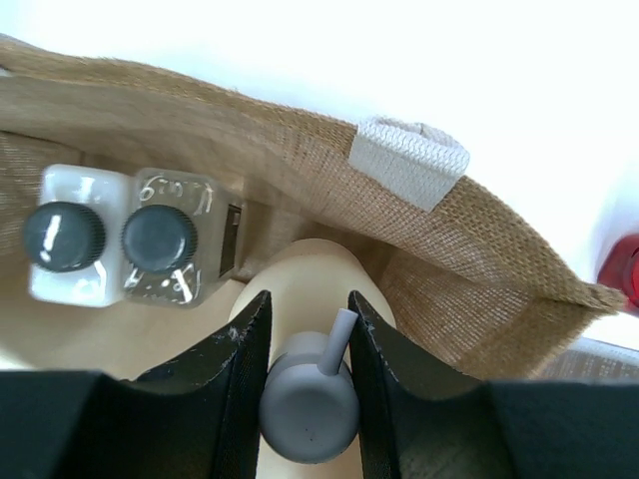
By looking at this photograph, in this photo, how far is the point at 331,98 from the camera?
37.2cm

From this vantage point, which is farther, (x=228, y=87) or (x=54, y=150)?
(x=228, y=87)

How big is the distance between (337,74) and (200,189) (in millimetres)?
219

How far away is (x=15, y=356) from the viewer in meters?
0.206

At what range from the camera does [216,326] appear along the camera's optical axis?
321 millimetres

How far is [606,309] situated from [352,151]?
98 mm

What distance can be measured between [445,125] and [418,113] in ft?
0.095

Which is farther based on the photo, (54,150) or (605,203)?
(605,203)

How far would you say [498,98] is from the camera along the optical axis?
383 millimetres

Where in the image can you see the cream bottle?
(305, 280)

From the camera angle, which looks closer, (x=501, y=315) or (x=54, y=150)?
(x=501, y=315)

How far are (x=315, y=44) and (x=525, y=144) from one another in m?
0.229

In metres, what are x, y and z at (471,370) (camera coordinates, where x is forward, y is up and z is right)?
(0.156, -0.051, 0.061)

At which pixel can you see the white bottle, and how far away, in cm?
(65, 239), 19.2 cm

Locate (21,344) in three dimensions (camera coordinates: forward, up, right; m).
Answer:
(0.215, -0.057, -0.166)

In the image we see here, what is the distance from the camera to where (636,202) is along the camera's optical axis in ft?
1.302

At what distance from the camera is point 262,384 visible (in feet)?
0.375

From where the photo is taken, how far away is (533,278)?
143 mm

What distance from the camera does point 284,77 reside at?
0.368 metres
